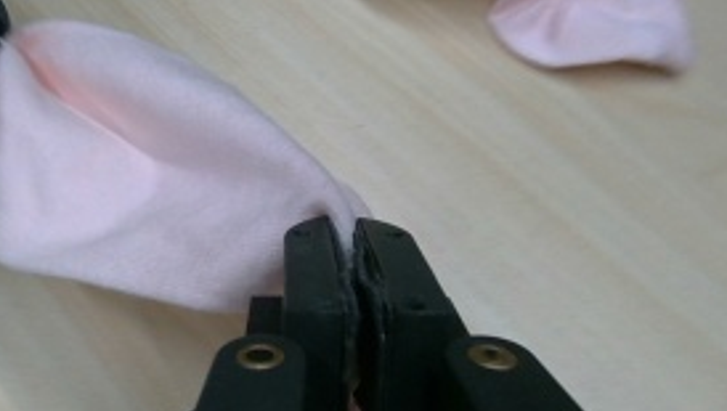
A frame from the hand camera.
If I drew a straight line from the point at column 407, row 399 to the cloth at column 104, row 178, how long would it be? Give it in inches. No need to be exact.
approx 3 inches
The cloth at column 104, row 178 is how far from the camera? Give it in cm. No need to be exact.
That's 11 centimetres.
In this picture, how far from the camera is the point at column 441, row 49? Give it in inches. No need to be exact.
Estimated at 9 inches.
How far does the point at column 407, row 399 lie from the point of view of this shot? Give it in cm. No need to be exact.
It's 8 centimetres away.
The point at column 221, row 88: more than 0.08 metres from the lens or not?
yes
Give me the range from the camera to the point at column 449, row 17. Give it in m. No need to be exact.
I'd say 0.24 metres.
